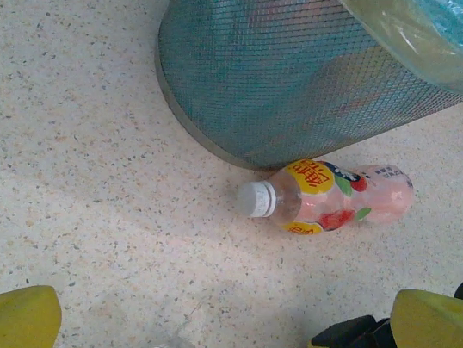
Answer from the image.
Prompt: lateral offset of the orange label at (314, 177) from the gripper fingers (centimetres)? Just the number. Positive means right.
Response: 7.6

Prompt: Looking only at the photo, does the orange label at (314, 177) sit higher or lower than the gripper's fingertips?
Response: higher

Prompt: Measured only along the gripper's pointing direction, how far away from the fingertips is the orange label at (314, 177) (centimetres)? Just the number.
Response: 19.1

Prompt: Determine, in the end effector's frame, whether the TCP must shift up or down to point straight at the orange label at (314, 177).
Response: down

